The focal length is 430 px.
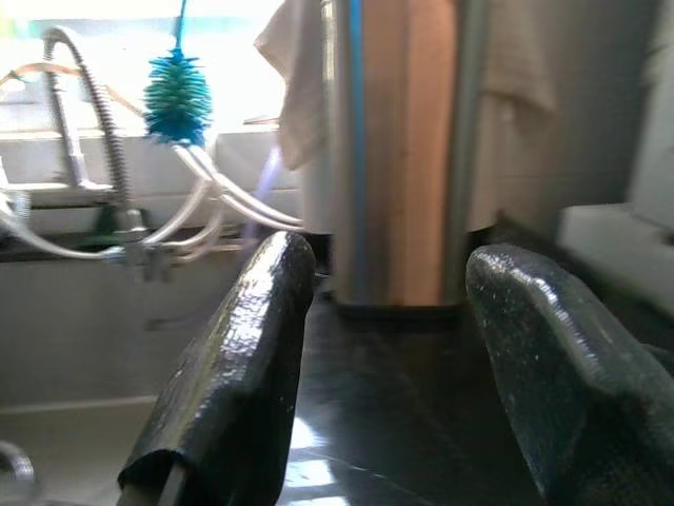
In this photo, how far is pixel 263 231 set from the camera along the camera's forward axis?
482mm

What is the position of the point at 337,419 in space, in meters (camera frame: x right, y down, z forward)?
(0.000, 0.093, 0.222)

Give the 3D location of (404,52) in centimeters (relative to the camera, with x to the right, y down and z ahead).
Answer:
(4.3, -12.0, 26.3)

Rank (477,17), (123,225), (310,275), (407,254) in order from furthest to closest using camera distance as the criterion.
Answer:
(123,225) → (407,254) → (477,17) → (310,275)

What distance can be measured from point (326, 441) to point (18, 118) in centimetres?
50.0

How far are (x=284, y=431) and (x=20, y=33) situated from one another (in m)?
0.633

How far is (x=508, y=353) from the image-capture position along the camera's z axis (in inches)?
3.05

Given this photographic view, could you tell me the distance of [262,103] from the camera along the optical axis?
1.821 ft

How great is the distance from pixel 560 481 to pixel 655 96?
0.523 metres

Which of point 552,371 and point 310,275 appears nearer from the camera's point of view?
point 552,371

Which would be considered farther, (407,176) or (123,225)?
(123,225)

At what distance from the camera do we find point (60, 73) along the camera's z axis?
446 mm

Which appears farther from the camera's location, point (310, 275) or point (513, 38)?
point (513, 38)

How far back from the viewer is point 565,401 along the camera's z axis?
0.061 m

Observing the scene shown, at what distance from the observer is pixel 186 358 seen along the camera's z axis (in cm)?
6.2

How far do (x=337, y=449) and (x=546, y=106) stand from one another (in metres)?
0.355

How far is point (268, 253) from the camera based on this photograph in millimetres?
86

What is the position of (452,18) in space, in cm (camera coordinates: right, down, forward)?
(7.0, -13.7, 25.4)

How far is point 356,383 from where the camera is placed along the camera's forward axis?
0.818 feet

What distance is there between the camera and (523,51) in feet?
1.195

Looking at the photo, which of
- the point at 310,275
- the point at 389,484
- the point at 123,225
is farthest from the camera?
the point at 123,225

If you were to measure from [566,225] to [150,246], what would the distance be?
48.6cm

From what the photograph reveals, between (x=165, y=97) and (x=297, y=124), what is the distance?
11.5 cm
